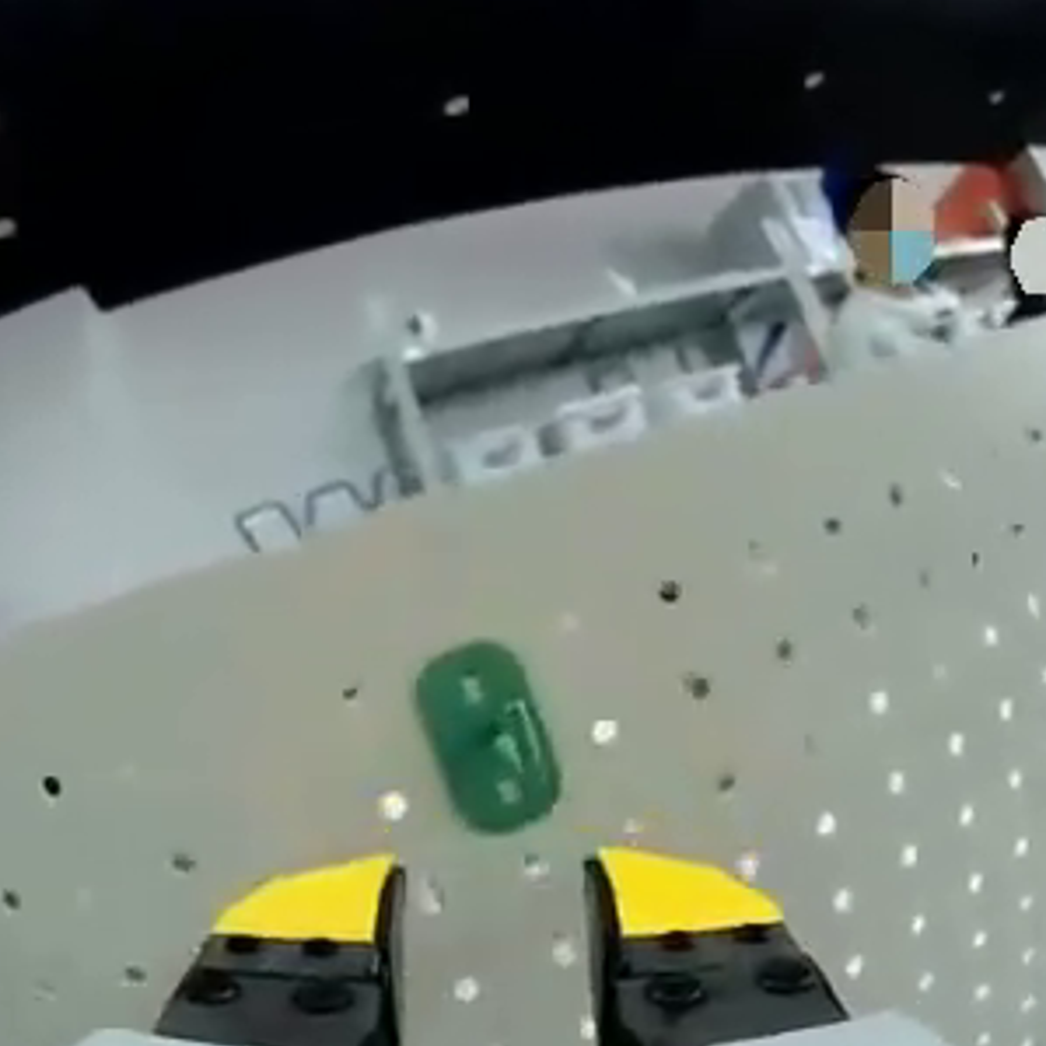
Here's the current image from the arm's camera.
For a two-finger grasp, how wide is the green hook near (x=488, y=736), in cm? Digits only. 2.5
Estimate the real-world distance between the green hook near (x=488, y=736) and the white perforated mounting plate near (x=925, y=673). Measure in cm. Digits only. 12.7
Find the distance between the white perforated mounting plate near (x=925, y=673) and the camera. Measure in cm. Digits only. 18.2
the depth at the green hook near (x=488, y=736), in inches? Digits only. 6.4
